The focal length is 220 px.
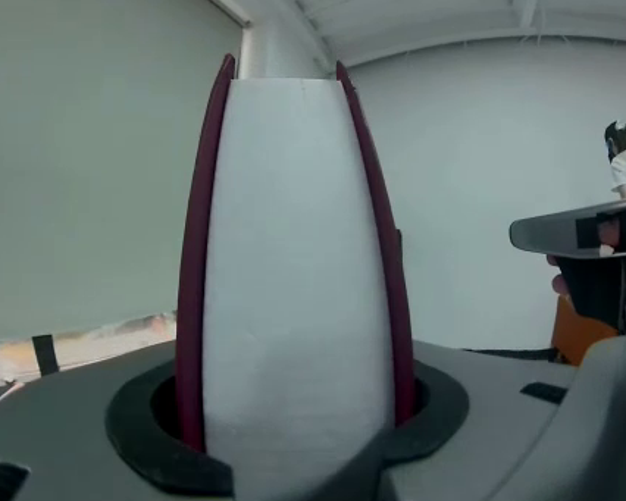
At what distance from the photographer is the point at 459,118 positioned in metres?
1.482

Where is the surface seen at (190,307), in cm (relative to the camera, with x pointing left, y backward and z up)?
(4.3, -7.1, -2.1)

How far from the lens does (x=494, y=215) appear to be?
1.442 metres

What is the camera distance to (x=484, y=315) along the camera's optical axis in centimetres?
150.2

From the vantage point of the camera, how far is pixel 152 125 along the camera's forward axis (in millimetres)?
729

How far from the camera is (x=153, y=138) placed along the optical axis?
0.750 meters

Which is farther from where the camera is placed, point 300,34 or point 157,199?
point 300,34

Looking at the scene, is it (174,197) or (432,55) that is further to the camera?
(432,55)

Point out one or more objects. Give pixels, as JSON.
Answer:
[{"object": "book", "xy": [297, 269]}]

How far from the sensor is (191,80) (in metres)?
0.853

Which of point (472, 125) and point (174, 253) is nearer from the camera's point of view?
point (174, 253)

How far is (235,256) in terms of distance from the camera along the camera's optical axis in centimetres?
8.0

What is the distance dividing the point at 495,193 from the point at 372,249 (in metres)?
1.967

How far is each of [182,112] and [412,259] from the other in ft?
6.080

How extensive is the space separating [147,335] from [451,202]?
2.155 meters

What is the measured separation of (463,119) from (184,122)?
2040 mm

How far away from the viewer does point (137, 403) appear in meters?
0.070

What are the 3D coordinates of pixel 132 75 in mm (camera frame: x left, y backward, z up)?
(773, -591, 740)
